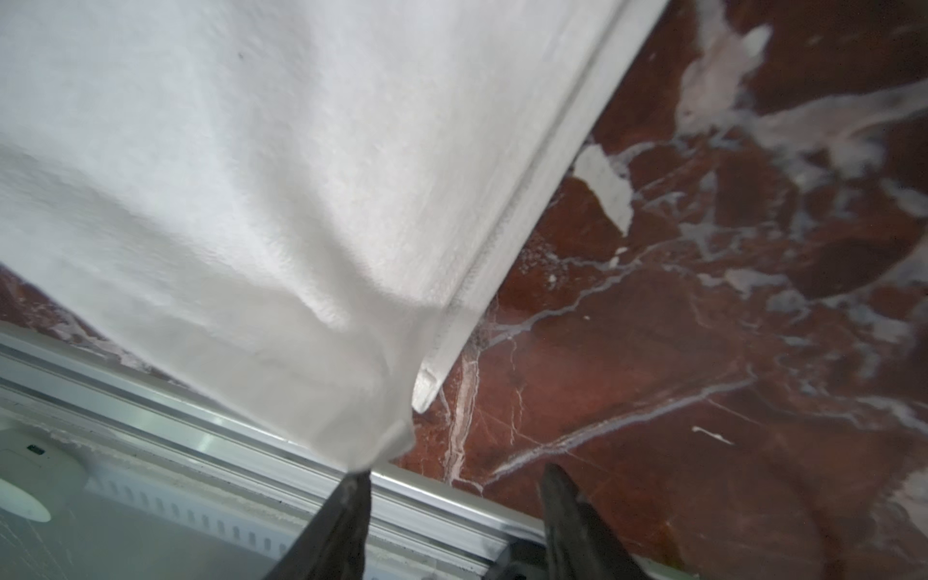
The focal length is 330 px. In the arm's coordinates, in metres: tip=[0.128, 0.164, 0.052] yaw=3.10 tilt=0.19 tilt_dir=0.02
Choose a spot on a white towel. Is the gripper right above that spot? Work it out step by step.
White towel: pixel (262, 166)
Going straight down, the gripper lands at: (469, 370)
Gap right in the picture: about -0.064 m
Gap up in the picture: about 0.074 m
Picture right, in the arm's axes = (cos(yaw), sin(yaw)) = (cos(3.10), sin(3.10)) = (-0.999, 0.042)
Picture up, in the arm's axes = (-sin(yaw), cos(yaw)) = (-0.042, -0.999)
Move = gap right * picture right + gap up * picture up = -0.064 * (-0.999, 0.042) + 0.074 * (-0.042, -0.999) = (0.061, -0.077) m
Goal = tip + move = (0.128, 0.164) + (0.061, -0.077) = (0.189, 0.087) m
Distance to move = sqrt(0.061^2 + (-0.077)^2) = 0.098 m
Lined up (within 0.02 m)? 0.098 >= 0.02, so no
